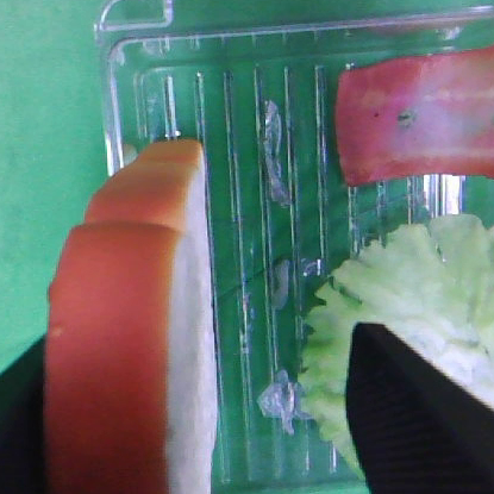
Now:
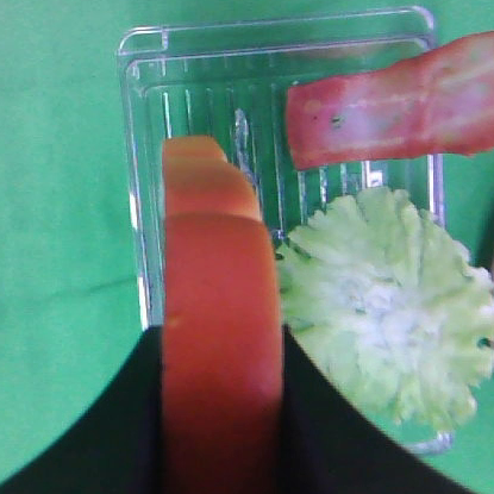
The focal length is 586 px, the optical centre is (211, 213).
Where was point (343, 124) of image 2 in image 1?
[414, 123]
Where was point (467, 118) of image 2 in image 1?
out of view
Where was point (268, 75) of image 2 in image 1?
[311, 53]
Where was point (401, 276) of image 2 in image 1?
[491, 343]
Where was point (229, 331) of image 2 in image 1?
moved
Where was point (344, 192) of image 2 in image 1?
[411, 216]
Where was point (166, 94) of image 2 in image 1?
[169, 78]
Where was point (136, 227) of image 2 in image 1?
hidden
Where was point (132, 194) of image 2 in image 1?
hidden
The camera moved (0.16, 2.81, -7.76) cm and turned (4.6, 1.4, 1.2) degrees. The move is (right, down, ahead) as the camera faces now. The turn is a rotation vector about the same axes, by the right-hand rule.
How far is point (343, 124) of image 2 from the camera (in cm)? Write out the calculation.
Same point in image 1: (414, 123)
Lens distortion: small
Corrected for the turn = (414, 123) rotated by (-4.6, -1.4, -1.2) degrees = (395, 167)
Shift in x = 395 - 343 = 52 px
Pixels from centre = 395 - 211 = 184 px
Depth = (focal length * move right - pixels from centre * move ahead) / shift = (586 * 0.16 - 184 * (-7.76)) / 52 = (93.76 - (-1427.84)) / 52 = 1521.6 / 52 = 29.3 cm
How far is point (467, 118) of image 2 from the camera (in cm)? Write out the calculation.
Same point in image 1: out of view, so can't triangulate
Depth: about 23.0 cm
